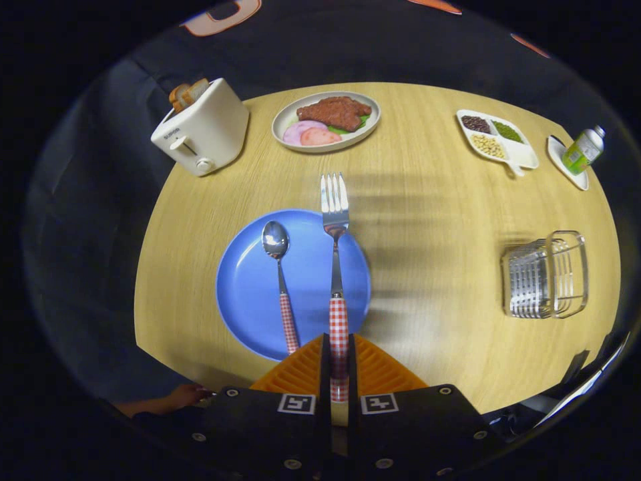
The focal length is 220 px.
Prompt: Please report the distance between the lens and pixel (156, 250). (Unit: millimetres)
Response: About 391mm

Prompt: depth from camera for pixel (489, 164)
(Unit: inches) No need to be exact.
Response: About 10in

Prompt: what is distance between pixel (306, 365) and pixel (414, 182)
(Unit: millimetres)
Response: About 300mm

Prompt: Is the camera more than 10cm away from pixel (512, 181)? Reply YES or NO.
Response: YES

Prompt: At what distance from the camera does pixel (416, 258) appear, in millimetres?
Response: About 253mm

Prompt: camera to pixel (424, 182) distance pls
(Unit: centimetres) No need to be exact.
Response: About 29cm

